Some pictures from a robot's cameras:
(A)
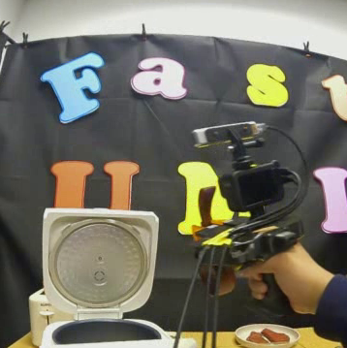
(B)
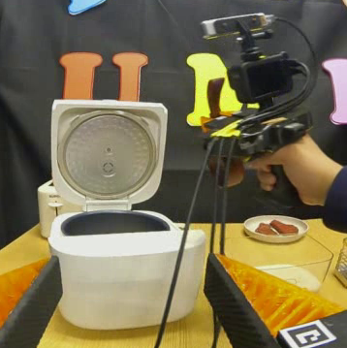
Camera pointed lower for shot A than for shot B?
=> no
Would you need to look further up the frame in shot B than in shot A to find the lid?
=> yes
